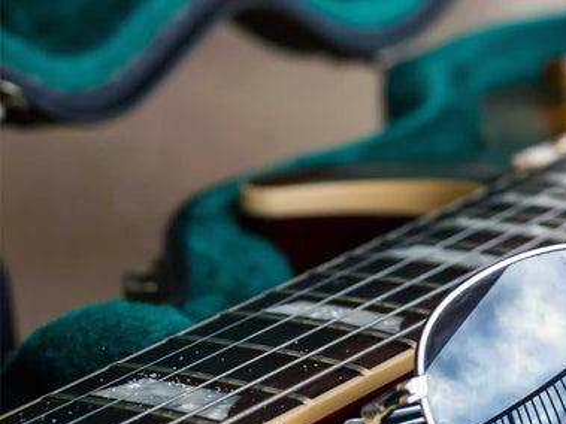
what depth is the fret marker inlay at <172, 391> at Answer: approximately 46.2 centimeters
